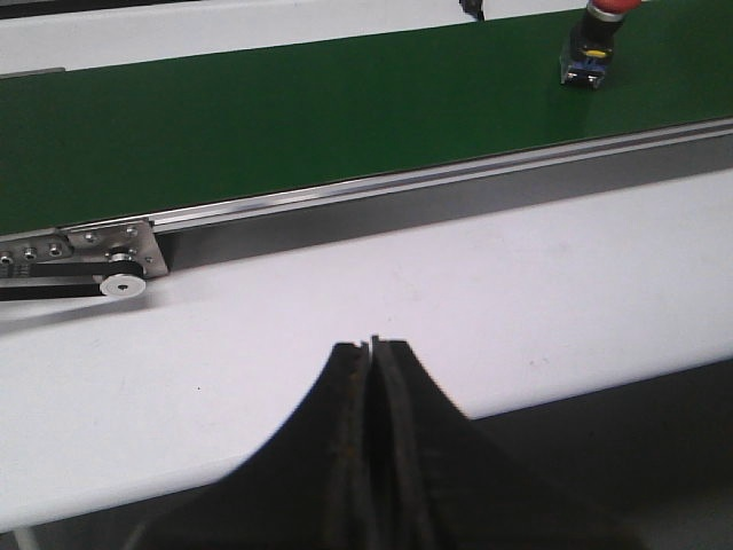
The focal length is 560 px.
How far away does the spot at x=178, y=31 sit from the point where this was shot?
Approximately 56.5 cm.
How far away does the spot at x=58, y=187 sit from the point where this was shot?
Approximately 36.8 cm.
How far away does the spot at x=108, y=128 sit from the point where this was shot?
Approximately 39.9 cm.
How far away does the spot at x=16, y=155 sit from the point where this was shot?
Approximately 38.2 cm.
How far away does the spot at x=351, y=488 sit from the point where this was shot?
Approximately 7.3 cm.
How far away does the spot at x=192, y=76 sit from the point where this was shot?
Approximately 43.2 cm.
